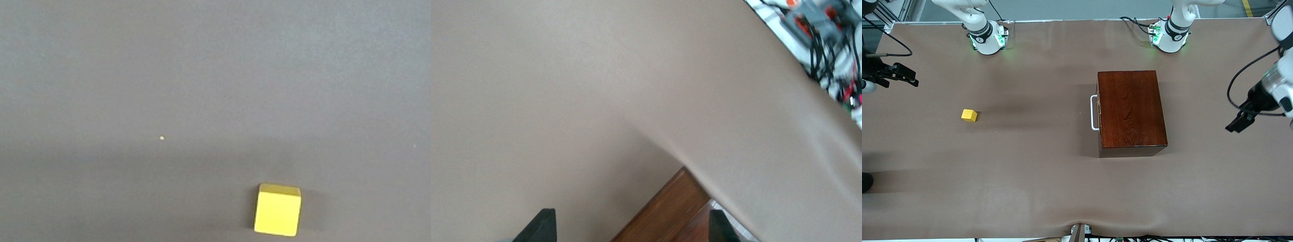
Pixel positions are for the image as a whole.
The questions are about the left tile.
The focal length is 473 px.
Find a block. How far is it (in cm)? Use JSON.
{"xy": [279, 210], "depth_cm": 54.3}
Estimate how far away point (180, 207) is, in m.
0.599
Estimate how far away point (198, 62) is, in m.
0.565
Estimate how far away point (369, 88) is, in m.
0.568
